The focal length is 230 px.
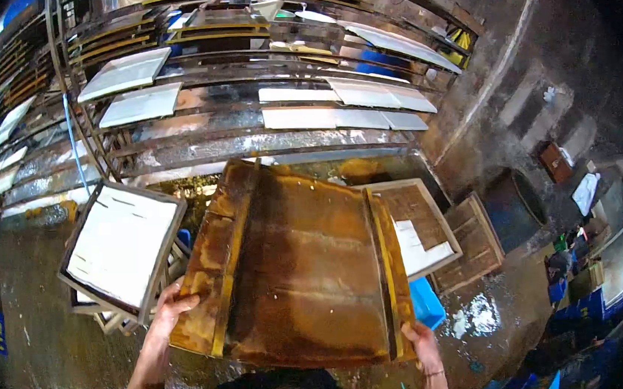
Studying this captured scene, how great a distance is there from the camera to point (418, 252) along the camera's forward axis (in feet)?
3.670

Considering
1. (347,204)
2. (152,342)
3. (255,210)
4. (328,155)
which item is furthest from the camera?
(328,155)

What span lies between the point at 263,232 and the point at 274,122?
119.4 centimetres

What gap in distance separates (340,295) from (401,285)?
177 millimetres

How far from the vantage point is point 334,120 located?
171.5 centimetres

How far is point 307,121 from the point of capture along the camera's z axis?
63.44 inches

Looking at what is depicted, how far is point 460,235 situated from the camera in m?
1.442

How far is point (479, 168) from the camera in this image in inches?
72.78

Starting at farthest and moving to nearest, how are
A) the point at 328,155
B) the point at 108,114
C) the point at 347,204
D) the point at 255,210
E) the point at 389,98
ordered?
the point at 328,155
the point at 389,98
the point at 108,114
the point at 347,204
the point at 255,210

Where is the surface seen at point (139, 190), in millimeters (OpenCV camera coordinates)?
(-891, -27, 955)

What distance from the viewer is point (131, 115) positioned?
99.6 centimetres

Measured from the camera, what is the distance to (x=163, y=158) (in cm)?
174.3

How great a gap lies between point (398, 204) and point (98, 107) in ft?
6.951

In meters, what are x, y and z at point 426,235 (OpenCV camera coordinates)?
(0.657, 0.230, 1.182)

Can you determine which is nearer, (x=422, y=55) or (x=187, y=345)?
(x=187, y=345)

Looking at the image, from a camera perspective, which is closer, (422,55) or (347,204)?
(347,204)

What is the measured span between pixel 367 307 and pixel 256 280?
0.771 ft

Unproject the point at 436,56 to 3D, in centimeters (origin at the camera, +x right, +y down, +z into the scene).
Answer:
(94.6, -103.0, 130.4)

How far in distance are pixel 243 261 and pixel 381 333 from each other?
1.048 feet

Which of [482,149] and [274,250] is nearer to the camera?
[274,250]

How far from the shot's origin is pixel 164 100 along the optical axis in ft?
3.509

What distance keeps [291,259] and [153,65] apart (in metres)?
1.306

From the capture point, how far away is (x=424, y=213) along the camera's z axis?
50.23 inches
